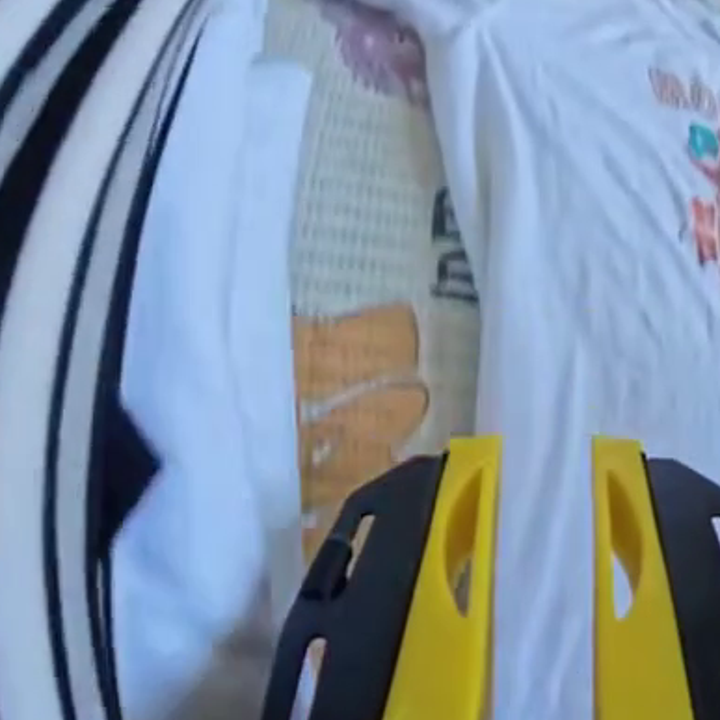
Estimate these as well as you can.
Query: What is the distance between the camera and point (447, 685)? Answer in centimetres.
Result: 6.3 centimetres
Query: Point (713, 413) is how far from the camera? Answer in centimetres.
Result: 26.8 centimetres
Query: Need to know the nearer one: point (544, 105) or point (384, 598).
Result: point (384, 598)
